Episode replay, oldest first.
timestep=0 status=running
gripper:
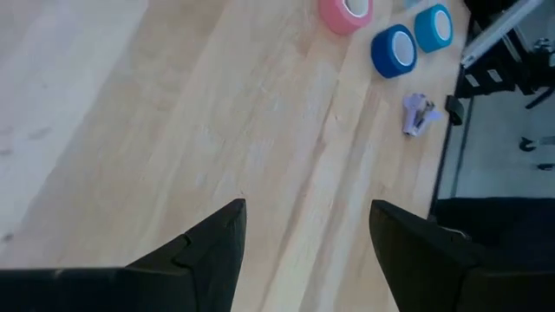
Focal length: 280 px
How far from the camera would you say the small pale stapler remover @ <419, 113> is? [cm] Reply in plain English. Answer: From where the picture was taken, the small pale stapler remover @ <419, 113> is about 37.9 centimetres away.
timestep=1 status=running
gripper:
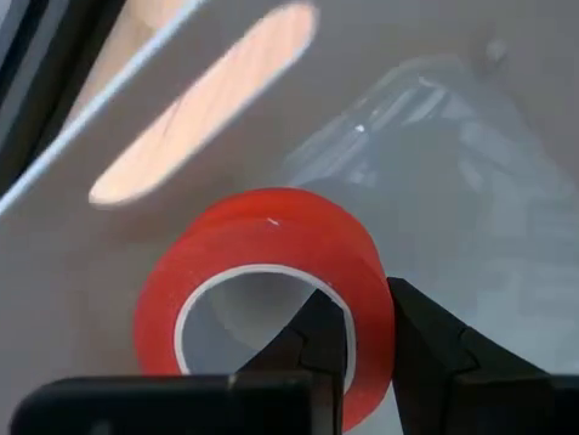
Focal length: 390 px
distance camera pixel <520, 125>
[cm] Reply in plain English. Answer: From the lens, pixel <520, 125> is about 11.4 centimetres away.
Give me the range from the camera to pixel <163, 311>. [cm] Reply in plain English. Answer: Pixel <163, 311> is at a depth of 8.4 centimetres.
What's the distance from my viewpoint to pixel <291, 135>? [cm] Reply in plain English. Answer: The depth at pixel <291, 135> is 13.3 centimetres.
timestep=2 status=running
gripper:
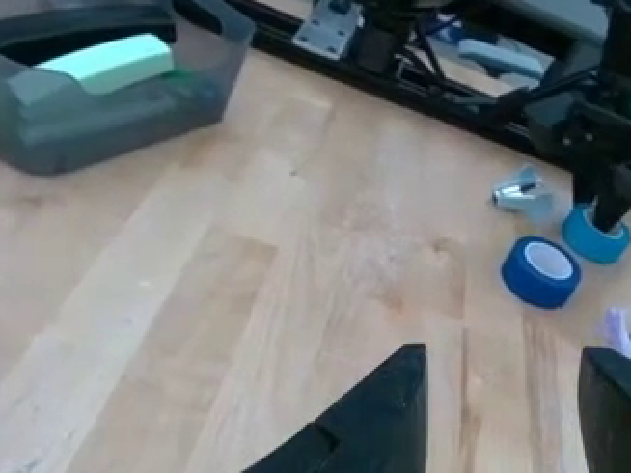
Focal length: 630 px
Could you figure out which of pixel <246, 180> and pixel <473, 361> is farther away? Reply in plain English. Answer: Given pixel <246, 180> and pixel <473, 361>, the farther one from the lens is pixel <246, 180>.
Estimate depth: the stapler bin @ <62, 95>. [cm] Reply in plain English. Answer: The stapler bin @ <62, 95> appears at a camera distance of 41.0 centimetres.
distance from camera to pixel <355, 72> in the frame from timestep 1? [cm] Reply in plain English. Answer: From where the picture was taken, pixel <355, 72> in the frame from timestep 1 is about 12.6 centimetres away.
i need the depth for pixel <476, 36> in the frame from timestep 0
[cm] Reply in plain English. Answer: Looking through the camera, pixel <476, 36> in the frame from timestep 0 is about 49.4 centimetres away.
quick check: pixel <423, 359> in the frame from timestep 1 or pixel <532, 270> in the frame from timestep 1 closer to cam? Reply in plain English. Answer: In the depth comparison of pixel <423, 359> in the frame from timestep 1 and pixel <532, 270> in the frame from timestep 1, the closer one is pixel <423, 359> in the frame from timestep 1.
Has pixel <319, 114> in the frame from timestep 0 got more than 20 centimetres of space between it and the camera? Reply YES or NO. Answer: YES
